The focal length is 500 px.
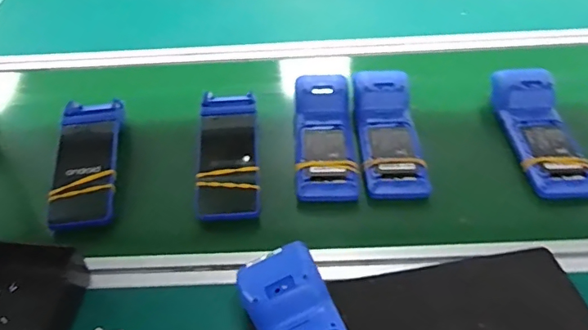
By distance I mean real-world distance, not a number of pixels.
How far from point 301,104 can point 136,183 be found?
28.8 cm

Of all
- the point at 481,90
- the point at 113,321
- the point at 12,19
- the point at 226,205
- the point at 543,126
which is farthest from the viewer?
the point at 12,19

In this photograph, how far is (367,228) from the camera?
643mm

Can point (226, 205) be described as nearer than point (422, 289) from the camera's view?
No

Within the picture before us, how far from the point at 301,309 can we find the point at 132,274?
0.723 ft

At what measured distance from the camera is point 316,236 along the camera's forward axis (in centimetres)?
63.1

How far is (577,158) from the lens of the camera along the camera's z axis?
0.673 m

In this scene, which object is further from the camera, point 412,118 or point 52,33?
point 52,33

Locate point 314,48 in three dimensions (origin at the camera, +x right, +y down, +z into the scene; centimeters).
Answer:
(3.6, -21.3, 90.9)

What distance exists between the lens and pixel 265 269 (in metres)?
0.498

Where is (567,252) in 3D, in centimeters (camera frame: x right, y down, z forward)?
(31.2, 10.0, 58.9)

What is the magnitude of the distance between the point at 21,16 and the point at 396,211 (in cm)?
84.2

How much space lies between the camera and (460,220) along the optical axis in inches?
24.99

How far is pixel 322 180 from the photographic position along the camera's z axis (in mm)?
654

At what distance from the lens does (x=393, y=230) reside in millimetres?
638

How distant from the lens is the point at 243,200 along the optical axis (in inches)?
24.83

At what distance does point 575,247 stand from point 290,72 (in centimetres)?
49.6

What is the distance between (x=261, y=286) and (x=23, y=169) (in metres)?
0.457

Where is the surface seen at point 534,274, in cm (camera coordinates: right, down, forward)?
(25.5, 11.6, 54.7)

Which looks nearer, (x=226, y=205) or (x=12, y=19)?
(x=226, y=205)

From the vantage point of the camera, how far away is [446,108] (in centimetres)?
81.2

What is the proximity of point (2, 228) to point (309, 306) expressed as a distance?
495mm

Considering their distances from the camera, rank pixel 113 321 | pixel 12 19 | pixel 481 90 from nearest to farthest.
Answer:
pixel 113 321, pixel 481 90, pixel 12 19
